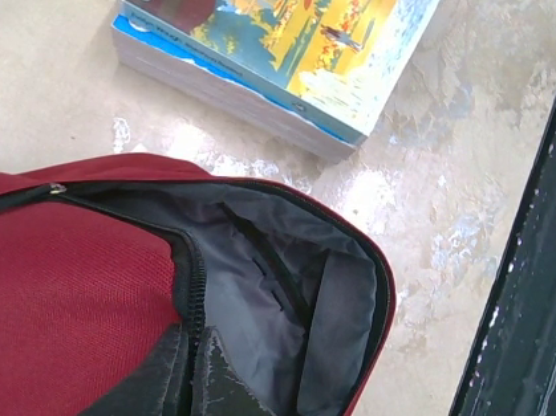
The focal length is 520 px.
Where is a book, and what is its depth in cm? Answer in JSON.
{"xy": [145, 51], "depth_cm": 37.8}
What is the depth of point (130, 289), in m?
0.188
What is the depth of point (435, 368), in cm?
41.2
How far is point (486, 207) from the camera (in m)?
0.436
